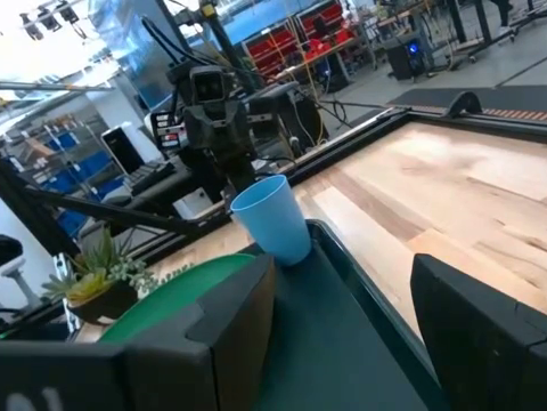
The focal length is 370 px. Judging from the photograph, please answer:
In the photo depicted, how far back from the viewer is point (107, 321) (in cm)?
60.8

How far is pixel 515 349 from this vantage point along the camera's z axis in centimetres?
5.8

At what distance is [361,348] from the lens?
0.308 m

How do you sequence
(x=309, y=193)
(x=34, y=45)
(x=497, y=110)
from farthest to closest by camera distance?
(x=34, y=45) > (x=497, y=110) > (x=309, y=193)

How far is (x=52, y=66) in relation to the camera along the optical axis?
14.994 ft

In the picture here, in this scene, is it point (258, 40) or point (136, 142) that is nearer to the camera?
point (136, 142)

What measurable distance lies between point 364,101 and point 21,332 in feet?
14.123

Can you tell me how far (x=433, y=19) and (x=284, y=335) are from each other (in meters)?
4.841

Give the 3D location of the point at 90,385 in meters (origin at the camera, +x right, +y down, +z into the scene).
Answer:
(-0.018, 0.018, 0.039)

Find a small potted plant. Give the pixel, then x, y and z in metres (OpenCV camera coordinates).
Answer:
[103,277], at (-0.263, 0.113, 0.605)

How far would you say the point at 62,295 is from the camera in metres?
0.625

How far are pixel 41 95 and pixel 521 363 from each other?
538.4 centimetres

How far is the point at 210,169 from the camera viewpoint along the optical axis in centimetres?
115.8

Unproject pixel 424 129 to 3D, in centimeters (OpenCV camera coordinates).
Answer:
(28.4, -14.2, 67.7)

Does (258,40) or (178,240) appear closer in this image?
(178,240)

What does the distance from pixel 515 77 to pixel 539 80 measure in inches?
12.06

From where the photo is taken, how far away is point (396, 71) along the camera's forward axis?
15.116 feet

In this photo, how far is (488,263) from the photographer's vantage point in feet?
1.042
